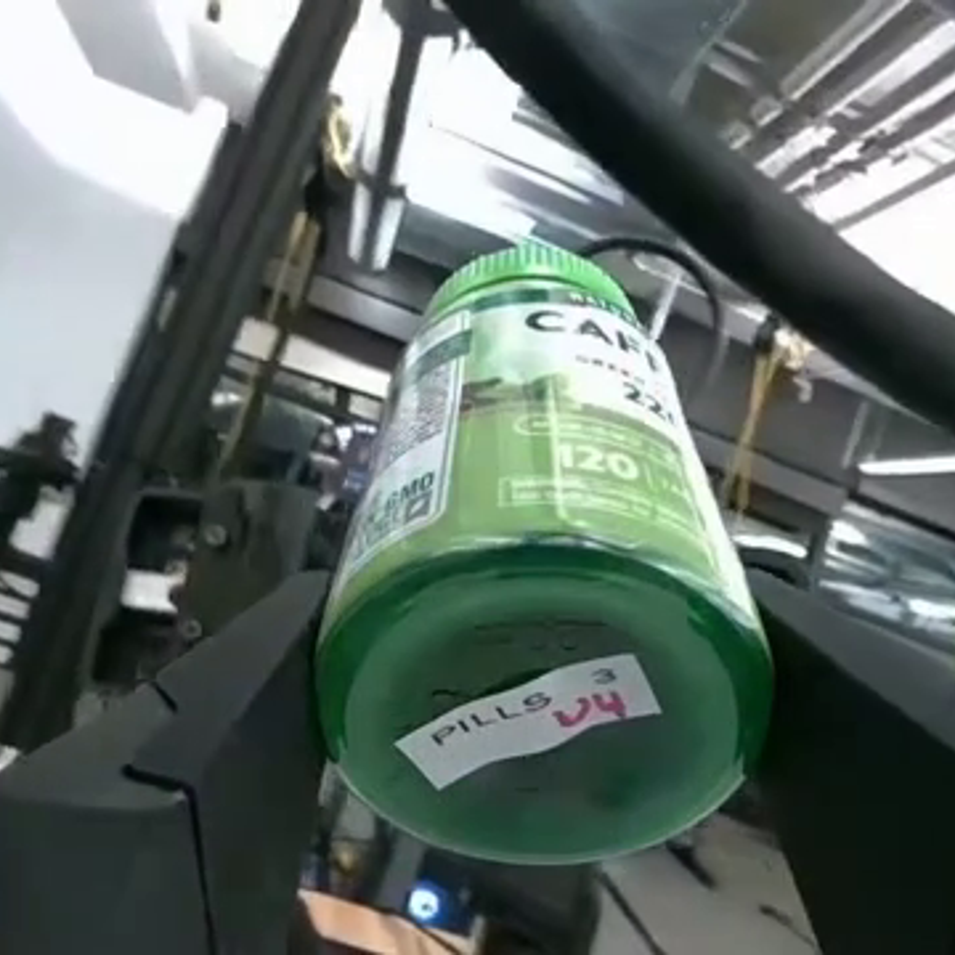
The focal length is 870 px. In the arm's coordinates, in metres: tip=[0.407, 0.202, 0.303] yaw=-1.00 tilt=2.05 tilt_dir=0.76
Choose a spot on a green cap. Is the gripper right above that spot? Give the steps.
Green cap: pixel (531, 261)
Spot straight below the gripper: (559, 620)
Offset right in the image ~ -0.022 m
Offset up in the image ~ 0.023 m
Image right, in the arm's axes = (cos(yaw), sin(yaw)) = (cos(-1.00), sin(-1.00)) = (0.540, -0.841)
Image up, in the arm's axes = (-sin(yaw), cos(yaw)) = (0.841, 0.540)
Move = offset right * image right + offset up * image up = -0.022 * (0.540, -0.841) + 0.023 * (0.841, 0.540) = (0.007, 0.031) m
New position = tip + move = (0.407, 0.202) + (0.007, 0.031) = (0.414, 0.233) m
Length of the move = sqrt(0.007**2 + 0.031**2) = 0.032 m
Lined up (within 0.02 m)? 0.032 >= 0.02, so no
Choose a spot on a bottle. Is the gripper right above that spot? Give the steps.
Bottle: pixel (542, 653)
Spot straight below the gripper: (559, 620)
Offset right in the image ~ -0.003 m
Offset up in the image ~ -0.023 m
Image right, in the arm's axes = (cos(yaw), sin(yaw)) = (cos(-1.00), sin(-1.00)) = (0.540, -0.841)
Image up, in the arm's axes = (-sin(yaw), cos(yaw)) = (0.841, 0.540)
Move = offset right * image right + offset up * image up = -0.003 * (0.540, -0.841) + (-0.023) * (0.841, 0.540) = (-0.021, -0.010) m
New position = tip + move = (0.407, 0.202) + (-0.021, -0.010) = (0.386, 0.192) m
Length of the move = sqrt((-0.021)**2 + (-0.010)**2) = 0.023 m
Lined up (within 0.02 m)? 0.023 >= 0.02, so no
